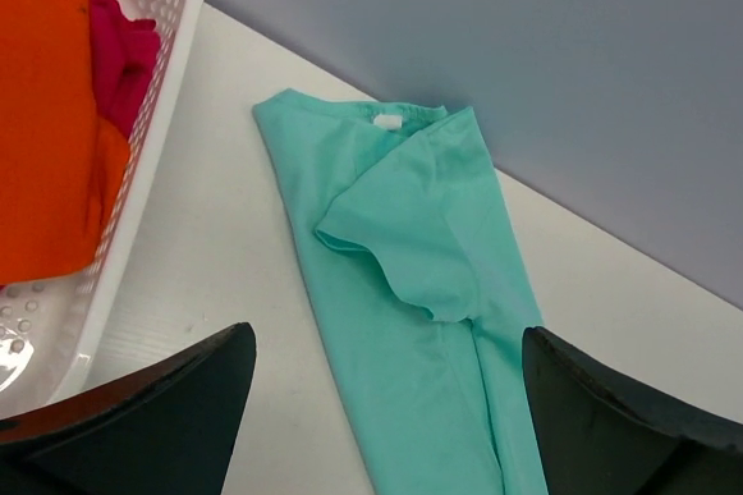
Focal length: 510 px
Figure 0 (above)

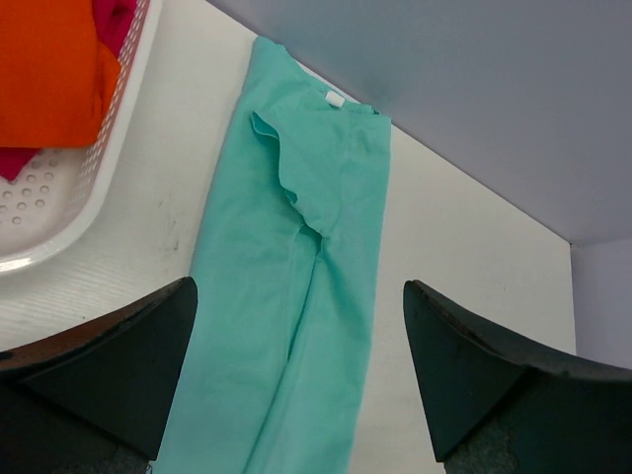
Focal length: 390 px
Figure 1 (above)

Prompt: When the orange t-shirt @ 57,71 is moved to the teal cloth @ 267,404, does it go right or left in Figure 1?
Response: Right

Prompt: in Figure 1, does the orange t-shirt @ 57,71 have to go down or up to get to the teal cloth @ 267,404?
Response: Down

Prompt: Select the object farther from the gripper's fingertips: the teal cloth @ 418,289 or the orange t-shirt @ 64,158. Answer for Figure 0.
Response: The teal cloth

